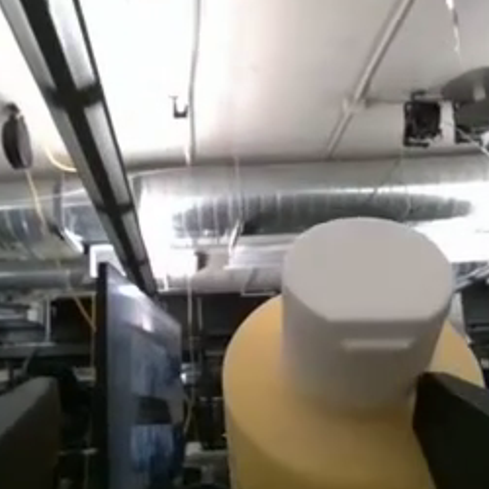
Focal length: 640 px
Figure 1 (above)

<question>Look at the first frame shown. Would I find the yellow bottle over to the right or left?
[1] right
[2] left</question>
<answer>[1]</answer>
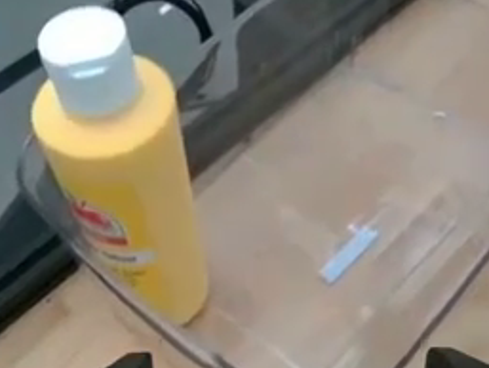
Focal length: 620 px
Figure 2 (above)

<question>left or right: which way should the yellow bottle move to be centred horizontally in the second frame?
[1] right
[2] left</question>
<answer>[1]</answer>
